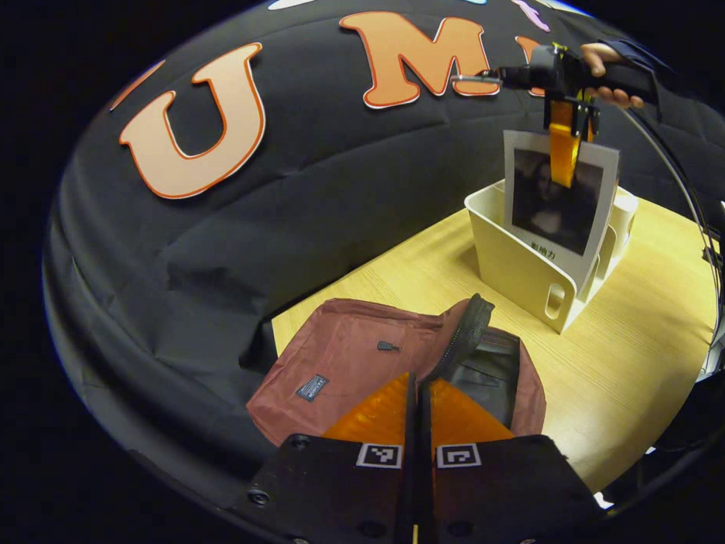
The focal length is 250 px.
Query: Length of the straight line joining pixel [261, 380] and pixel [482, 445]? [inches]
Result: ~22.4 inches
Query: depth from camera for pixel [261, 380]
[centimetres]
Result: ~49.9 centimetres
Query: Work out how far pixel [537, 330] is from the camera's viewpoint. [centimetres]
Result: ~32.3 centimetres
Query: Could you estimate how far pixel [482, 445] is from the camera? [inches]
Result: ~2.2 inches
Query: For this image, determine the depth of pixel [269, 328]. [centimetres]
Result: ~63.1 centimetres
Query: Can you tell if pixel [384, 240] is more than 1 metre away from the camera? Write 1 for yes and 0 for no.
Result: 0
